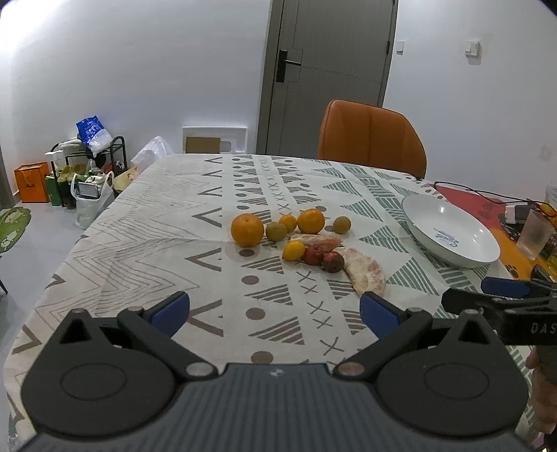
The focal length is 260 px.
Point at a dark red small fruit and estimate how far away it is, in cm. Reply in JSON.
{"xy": [333, 263], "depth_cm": 29.2}
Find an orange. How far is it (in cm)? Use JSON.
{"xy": [246, 228], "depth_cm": 30.5}
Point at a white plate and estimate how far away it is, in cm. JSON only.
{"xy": [439, 225], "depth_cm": 42.1}
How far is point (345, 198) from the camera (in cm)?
46.1
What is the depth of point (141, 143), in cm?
161.6
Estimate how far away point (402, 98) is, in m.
1.393
